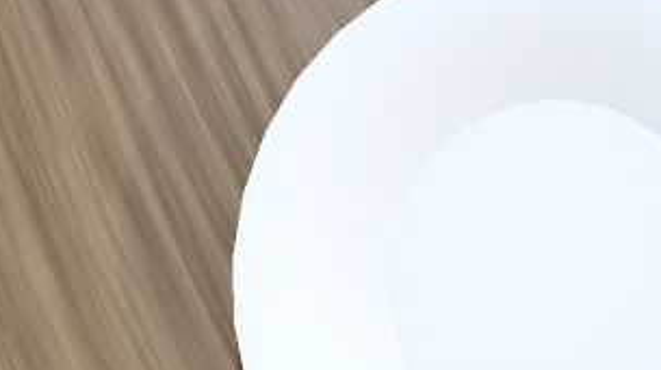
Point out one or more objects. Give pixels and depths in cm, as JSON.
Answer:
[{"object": "plate", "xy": [540, 278], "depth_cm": 20.6}]

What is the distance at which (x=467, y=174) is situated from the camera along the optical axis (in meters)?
0.210

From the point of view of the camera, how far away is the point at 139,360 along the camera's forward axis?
7.92 inches

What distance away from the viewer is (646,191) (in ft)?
0.694

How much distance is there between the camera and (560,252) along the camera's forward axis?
0.207 m

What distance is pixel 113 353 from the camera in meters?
0.201
